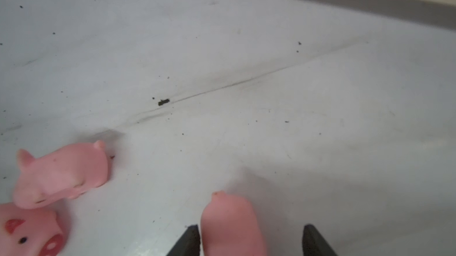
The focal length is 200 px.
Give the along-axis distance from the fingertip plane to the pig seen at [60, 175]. 2.2 cm.
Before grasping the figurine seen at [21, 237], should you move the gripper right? No.
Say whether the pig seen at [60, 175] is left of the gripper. Yes.
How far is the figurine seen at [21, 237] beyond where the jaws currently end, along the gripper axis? 0.9 cm.
